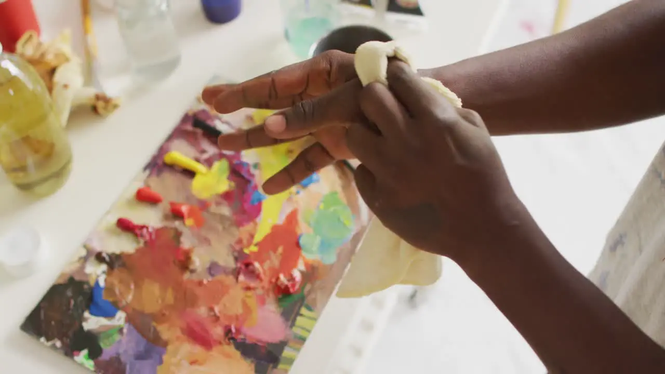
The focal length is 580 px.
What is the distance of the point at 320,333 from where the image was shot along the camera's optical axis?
0.57m

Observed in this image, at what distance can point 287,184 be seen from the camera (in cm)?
59

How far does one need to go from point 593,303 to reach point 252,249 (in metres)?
0.33

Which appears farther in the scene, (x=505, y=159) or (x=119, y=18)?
(x=505, y=159)

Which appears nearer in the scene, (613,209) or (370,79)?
(370,79)

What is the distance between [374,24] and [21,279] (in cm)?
53

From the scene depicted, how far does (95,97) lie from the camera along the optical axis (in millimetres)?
681

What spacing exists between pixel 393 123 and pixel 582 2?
1210mm

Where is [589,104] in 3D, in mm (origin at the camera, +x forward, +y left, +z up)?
(544, -241, 77)

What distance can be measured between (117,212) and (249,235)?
15cm

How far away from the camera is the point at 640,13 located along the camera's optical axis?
514 millimetres

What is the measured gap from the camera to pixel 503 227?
405mm

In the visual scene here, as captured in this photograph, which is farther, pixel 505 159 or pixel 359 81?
pixel 505 159

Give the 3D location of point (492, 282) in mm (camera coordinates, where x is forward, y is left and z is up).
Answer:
(413, -114, -68)

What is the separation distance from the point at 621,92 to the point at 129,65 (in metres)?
0.57

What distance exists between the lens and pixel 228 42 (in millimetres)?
766

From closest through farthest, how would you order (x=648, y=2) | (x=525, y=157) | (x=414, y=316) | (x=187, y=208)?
(x=648, y=2) → (x=187, y=208) → (x=414, y=316) → (x=525, y=157)

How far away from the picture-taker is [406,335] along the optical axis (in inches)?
39.3

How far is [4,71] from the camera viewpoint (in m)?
0.57

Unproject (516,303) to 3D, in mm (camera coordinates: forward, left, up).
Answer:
(410, -130, -82)

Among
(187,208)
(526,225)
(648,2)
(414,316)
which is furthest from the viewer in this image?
(414,316)

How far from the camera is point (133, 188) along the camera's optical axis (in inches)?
25.2

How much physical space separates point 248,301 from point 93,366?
0.15m
